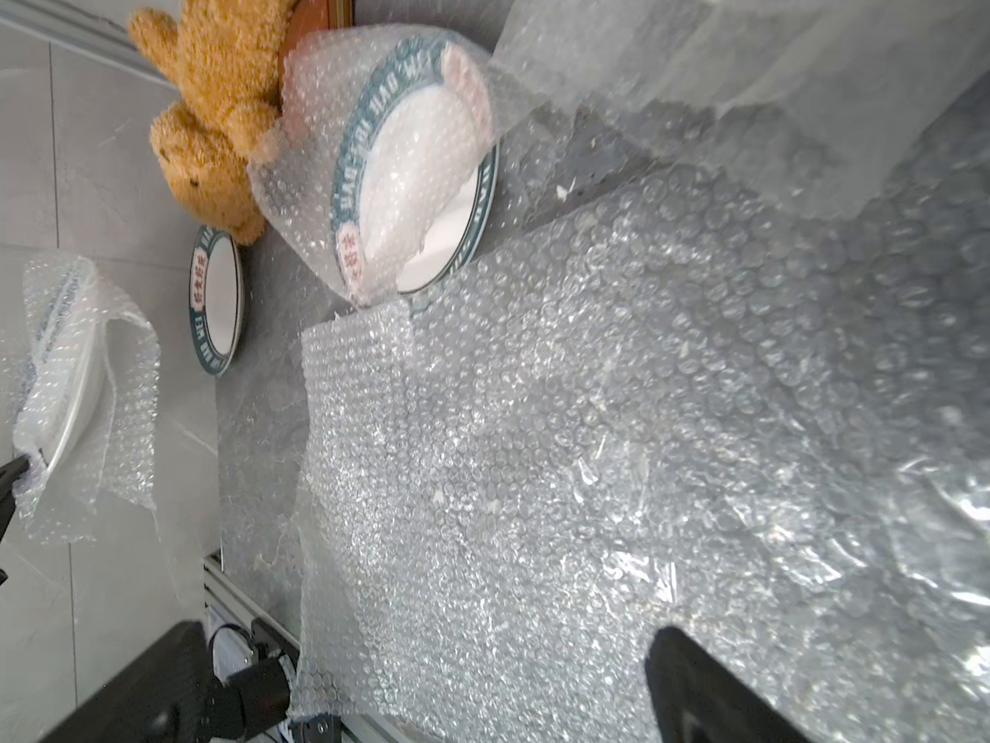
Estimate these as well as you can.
How far forward is the bubble wrap sheet at <740, 422>, measured from the fingertips along where the gripper points? 4.1 in or so.
Is the bubble wrap sheet at <740, 422> positioned to the left or right of the gripper in this frame? Pretty sure it's right.
